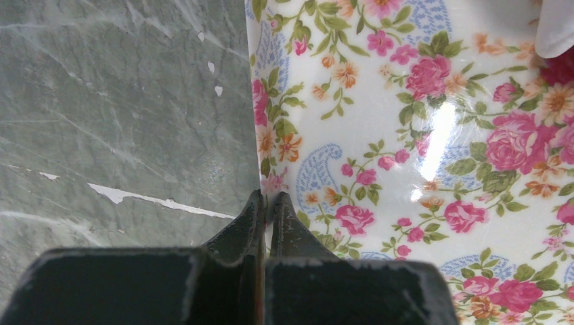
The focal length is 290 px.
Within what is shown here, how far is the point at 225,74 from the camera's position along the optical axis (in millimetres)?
134

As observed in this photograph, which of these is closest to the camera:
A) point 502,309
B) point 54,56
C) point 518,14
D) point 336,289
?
point 336,289

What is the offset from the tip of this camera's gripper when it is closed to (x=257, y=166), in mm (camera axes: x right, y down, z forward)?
(-9, -16, 2)

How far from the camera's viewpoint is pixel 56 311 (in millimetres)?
30

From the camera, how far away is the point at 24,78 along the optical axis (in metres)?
0.145

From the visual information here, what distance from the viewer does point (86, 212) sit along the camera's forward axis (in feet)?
0.576

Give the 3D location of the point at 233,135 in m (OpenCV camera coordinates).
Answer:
(-0.026, -0.014, 0.145)

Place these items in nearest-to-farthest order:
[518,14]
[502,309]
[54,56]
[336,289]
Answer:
[336,289]
[518,14]
[54,56]
[502,309]

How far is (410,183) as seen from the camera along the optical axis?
0.143 meters

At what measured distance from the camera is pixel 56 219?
0.180 meters

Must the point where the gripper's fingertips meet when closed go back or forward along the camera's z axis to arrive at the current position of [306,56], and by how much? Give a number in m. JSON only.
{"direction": "back", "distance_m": 0.024}

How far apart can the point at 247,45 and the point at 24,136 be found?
0.136m

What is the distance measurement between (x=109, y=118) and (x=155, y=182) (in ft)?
0.131

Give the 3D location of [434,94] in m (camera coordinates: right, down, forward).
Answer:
(0.064, -0.030, 0.125)

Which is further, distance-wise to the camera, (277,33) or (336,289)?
(277,33)

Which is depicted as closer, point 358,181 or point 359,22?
point 359,22

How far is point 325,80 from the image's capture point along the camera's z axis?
0.128 metres

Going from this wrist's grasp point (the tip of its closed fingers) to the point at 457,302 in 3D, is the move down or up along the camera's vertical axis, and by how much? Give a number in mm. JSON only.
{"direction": "down", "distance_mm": 64}

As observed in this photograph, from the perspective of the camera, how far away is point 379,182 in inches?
5.68

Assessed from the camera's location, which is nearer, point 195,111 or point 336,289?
point 336,289

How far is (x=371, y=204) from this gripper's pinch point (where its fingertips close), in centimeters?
5.0

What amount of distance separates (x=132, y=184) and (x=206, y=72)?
7.9cm

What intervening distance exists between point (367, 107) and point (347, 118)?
1.0 centimetres

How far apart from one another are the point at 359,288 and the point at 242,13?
0.401ft

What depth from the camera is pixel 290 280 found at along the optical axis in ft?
0.105

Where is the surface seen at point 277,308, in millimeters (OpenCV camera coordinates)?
(-1, 15, 30)

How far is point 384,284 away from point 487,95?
0.411 ft
